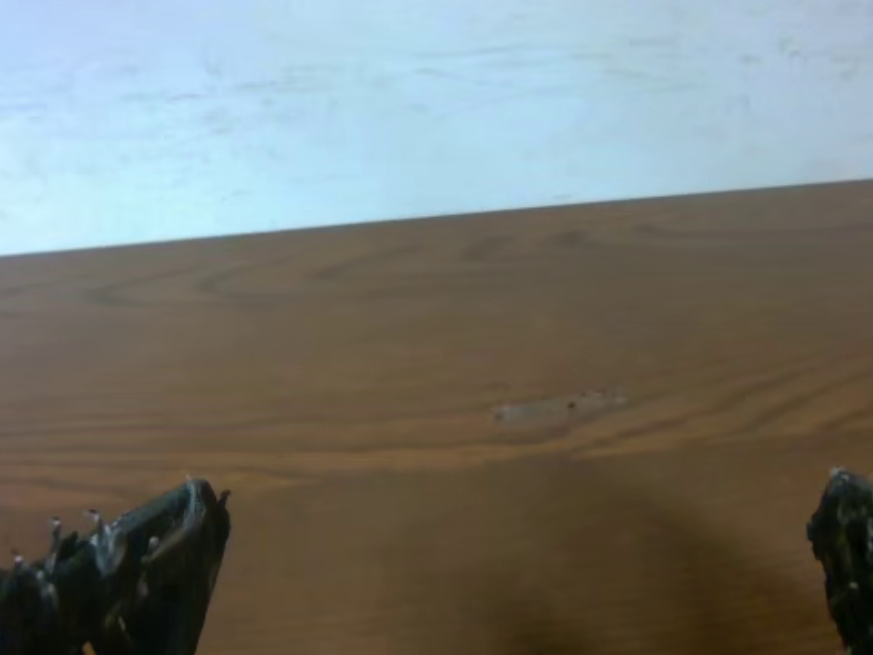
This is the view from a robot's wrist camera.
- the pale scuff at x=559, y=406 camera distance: 36.5 cm
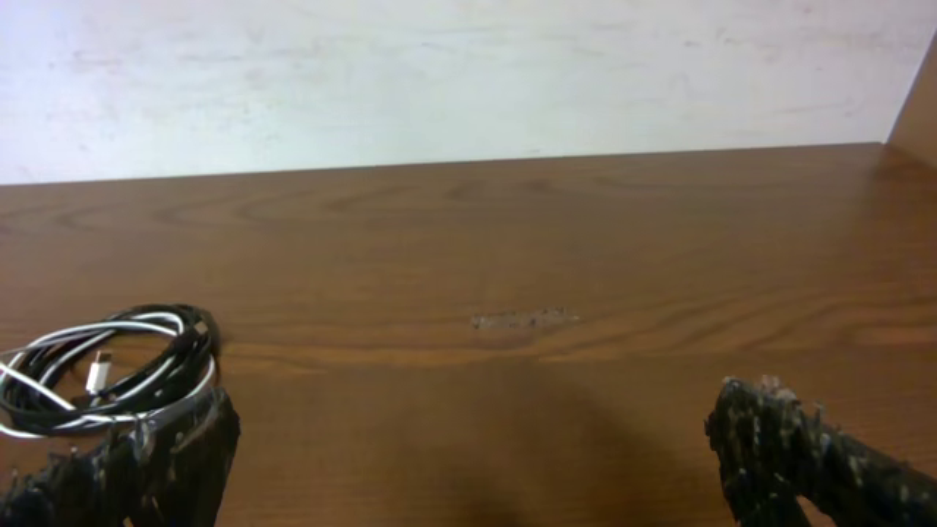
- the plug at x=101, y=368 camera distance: 33.5 cm
